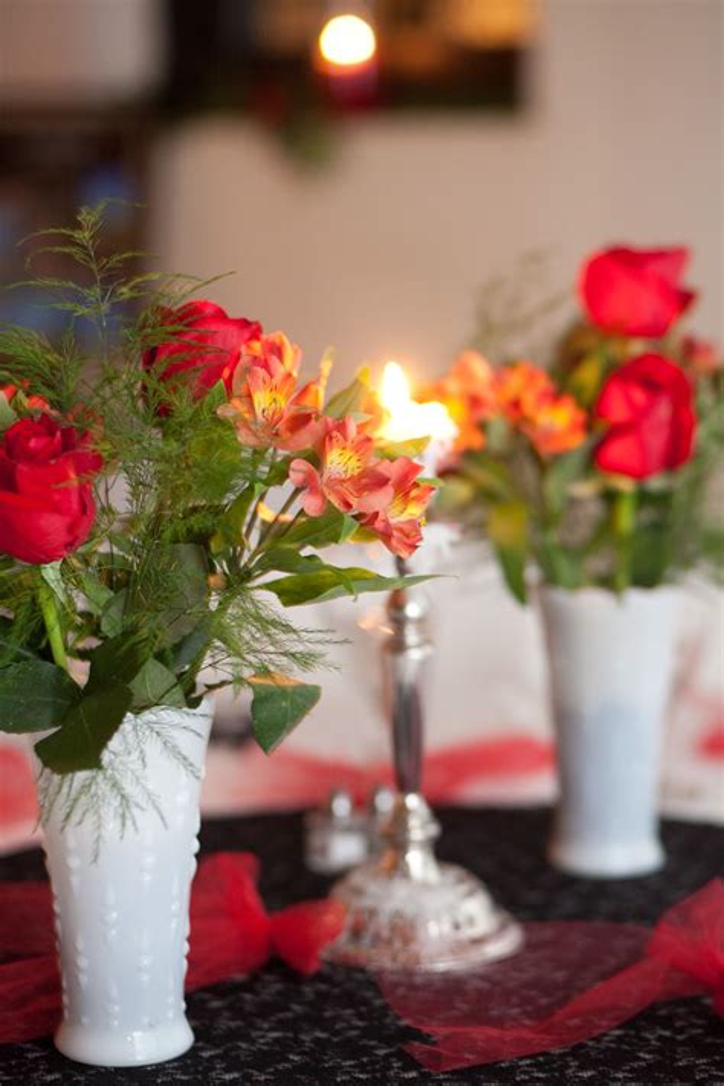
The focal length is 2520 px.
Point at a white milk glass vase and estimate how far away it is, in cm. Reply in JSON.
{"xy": [127, 888], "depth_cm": 116.6}
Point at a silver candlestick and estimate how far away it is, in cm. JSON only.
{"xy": [407, 862], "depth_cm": 140.1}
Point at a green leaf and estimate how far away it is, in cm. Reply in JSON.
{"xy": [333, 584], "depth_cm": 116.0}
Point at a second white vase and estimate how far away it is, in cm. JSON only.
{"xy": [608, 724], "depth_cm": 157.4}
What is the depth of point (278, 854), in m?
1.594
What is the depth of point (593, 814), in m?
1.573
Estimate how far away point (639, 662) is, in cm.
156.5
